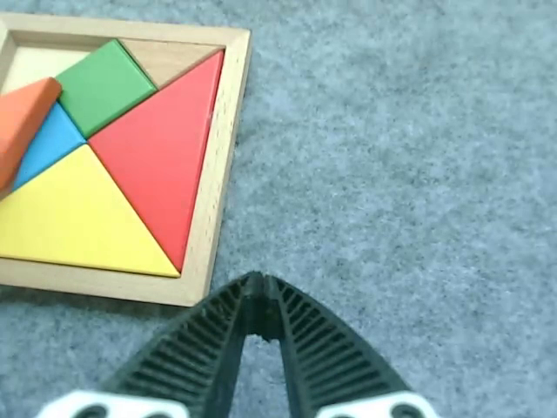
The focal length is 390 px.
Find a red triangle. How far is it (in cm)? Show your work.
Location: (151, 148)
Endpoints: (90, 139), (202, 161)
Size in pixels = √((202 - 90)² + (161 - 139)²) = 114 px
Physical size ≈ 4.6 cm
Distance from the camera = focal length · physical size / size in pixels = 390 · 4.6 / 114 = 15.7 cm
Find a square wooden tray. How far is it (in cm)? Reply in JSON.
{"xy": [26, 34], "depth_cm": 17.6}
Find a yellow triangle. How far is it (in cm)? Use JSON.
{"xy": [70, 217], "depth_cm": 14.9}
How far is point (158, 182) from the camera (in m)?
0.152
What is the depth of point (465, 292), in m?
0.146
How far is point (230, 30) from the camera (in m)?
0.173
